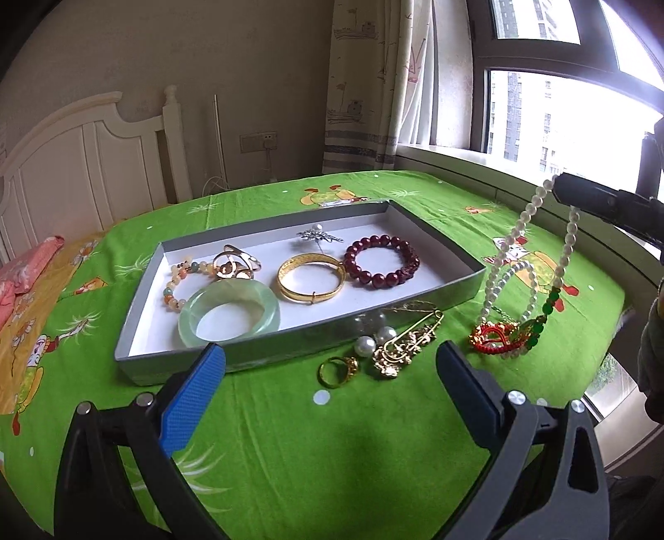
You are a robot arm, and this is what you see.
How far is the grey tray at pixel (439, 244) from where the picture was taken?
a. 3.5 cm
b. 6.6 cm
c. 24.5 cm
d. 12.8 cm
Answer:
c
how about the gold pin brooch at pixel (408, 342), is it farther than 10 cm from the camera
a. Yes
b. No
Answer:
a
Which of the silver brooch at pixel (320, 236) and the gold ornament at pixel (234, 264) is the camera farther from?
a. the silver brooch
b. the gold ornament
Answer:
a
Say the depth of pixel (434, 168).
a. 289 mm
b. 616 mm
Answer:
b
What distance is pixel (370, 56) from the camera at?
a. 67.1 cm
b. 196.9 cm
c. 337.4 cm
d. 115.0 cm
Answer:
a
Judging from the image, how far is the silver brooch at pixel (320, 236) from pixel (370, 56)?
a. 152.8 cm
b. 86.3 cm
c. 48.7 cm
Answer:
b
